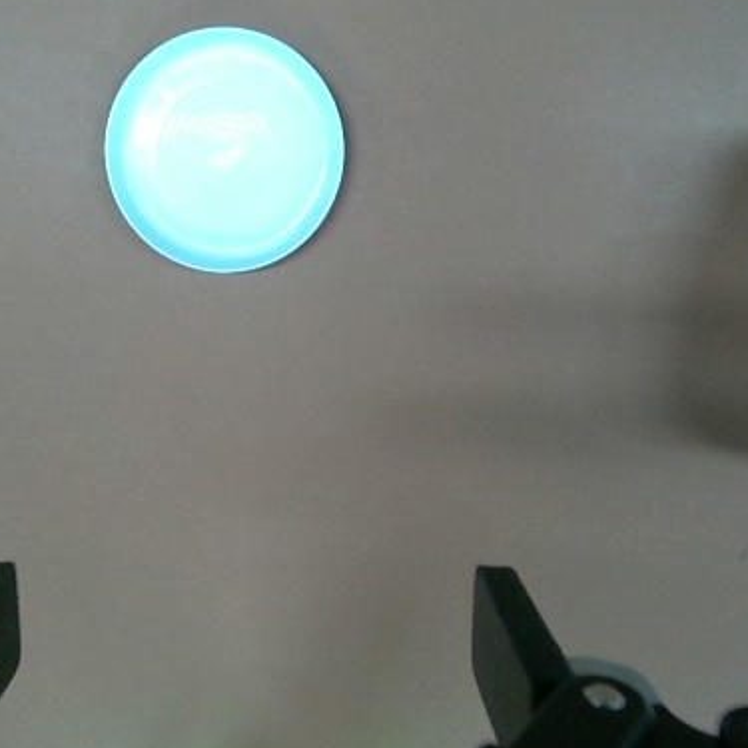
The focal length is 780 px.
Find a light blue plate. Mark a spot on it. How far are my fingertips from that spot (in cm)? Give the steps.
Where the fingertips would meet: at (245, 610), depth: about 16.4 cm
Light blue plate: at (222, 130), depth: about 59.6 cm
Forward = object depth - fingertip depth = 59.6 - 16.4 = 43.2 cm
Right of the fingertips: about -4.5 cm
Down from the fingertips: about -20.6 cm
Total distance = sqrt(forward^2 + right^2 + down^2) = sqrt(43.2^2 + (-4.5)^2 + (-20.6)^2) = 48.1 cm
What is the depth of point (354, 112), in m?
0.599
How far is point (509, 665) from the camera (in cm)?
12.5
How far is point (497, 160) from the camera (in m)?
0.598
